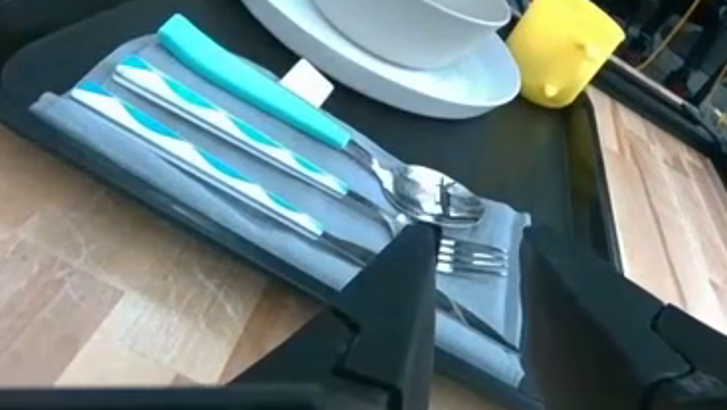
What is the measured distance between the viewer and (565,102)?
22.25 inches

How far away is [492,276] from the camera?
1.100 feet

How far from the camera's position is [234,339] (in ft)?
0.83

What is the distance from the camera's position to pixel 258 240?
277 millimetres

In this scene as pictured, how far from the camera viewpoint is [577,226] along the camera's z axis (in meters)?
0.44

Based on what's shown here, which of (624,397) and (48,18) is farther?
(48,18)

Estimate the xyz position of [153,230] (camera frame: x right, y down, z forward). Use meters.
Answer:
(-0.084, 0.010, 0.273)

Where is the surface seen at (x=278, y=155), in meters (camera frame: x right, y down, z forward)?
(-0.041, -0.025, 0.320)

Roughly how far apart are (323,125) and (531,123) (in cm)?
25.4

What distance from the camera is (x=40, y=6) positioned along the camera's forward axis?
1.018 ft

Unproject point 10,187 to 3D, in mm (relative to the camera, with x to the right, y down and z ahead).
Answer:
(-132, -7, 256)

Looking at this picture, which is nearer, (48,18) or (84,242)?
(84,242)

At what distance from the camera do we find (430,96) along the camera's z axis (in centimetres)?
42.6

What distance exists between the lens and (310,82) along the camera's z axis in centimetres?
37.7

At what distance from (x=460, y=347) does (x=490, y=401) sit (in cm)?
2.7

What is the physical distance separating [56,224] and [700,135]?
2.365ft

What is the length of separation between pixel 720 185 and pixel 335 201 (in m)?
0.56

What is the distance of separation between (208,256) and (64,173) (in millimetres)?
66

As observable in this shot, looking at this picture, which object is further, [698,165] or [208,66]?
[698,165]

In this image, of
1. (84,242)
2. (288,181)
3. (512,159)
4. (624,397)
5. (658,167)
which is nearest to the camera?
(624,397)

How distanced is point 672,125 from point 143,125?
0.65 m

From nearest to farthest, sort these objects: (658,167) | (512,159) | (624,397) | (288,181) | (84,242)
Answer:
(624,397)
(84,242)
(288,181)
(512,159)
(658,167)

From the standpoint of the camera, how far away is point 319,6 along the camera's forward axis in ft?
1.55
